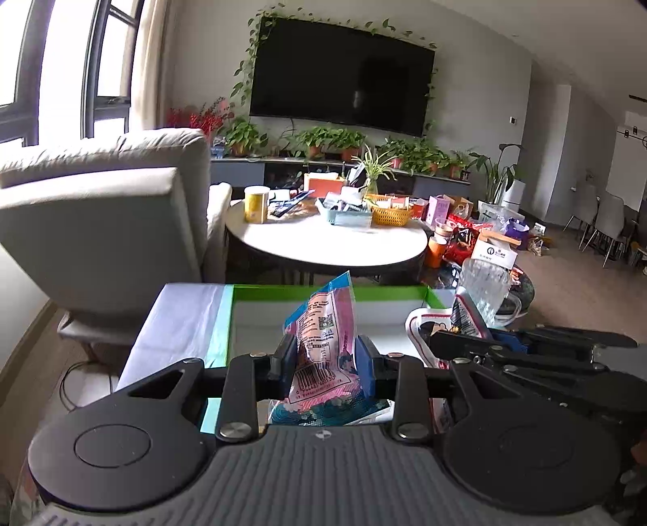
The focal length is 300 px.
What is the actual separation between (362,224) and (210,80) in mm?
2023

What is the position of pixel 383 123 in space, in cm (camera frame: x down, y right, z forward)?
(-133.9, 54.8, 248.3)

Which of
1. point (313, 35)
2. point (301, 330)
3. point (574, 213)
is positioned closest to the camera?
point (301, 330)

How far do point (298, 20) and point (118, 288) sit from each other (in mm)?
2461

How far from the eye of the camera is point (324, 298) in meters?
0.156

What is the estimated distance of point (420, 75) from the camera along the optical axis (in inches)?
89.79

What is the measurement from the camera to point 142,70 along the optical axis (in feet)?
5.048

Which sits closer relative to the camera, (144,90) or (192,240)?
(192,240)

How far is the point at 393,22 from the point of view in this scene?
6.540ft

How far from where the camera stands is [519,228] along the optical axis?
2.259m

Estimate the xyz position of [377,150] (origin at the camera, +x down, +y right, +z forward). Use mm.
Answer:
(-1113, 512, 2627)

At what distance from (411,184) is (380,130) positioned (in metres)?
0.577

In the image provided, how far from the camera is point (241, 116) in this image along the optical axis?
7.356ft

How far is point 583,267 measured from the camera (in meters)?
2.400

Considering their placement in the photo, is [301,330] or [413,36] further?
[413,36]

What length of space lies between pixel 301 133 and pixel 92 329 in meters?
2.168

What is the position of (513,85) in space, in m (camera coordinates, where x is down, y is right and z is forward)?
(-2.112, 2.174, 2.447)

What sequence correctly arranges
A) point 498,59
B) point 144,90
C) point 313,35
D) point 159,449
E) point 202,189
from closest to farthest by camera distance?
point 159,449 < point 202,189 < point 144,90 < point 313,35 < point 498,59

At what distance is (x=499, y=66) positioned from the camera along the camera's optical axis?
7.608 feet

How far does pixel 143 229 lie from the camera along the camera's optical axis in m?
0.517

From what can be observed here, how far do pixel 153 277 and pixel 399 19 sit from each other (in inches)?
113.38

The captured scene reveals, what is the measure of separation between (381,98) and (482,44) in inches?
56.58

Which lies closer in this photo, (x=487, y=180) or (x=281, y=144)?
(x=281, y=144)
